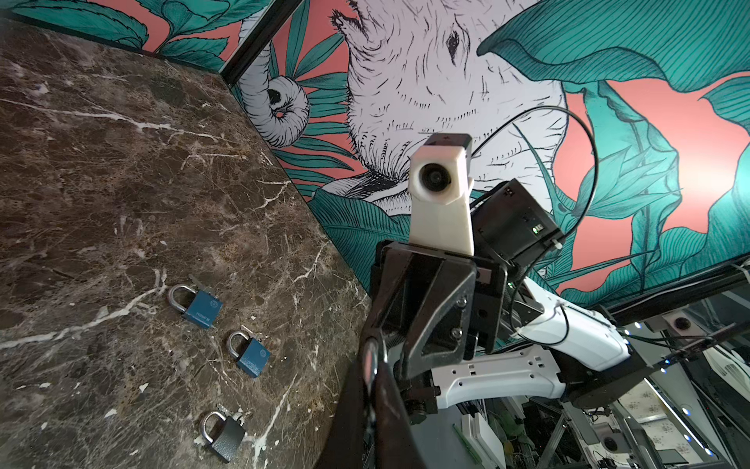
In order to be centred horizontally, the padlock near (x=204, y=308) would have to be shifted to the right.
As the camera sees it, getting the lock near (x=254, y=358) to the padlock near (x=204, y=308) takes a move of 2.2 in left, 2.8 in up and 0.9 in back.
